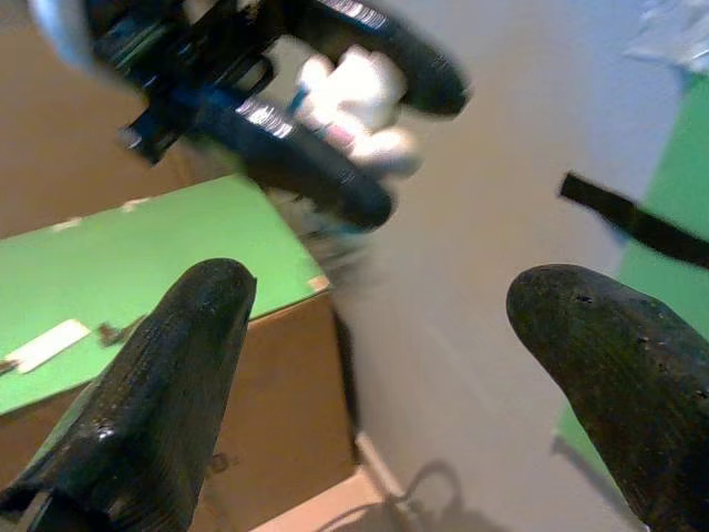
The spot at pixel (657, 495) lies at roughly 2.5 in from the camera.
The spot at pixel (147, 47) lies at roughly 5.4 in from the camera.
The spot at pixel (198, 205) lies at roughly 33.5 in from the camera.
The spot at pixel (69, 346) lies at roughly 23.1 in from the camera.
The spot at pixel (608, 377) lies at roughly 2.8 in from the camera.
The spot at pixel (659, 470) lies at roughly 2.4 in from the camera.
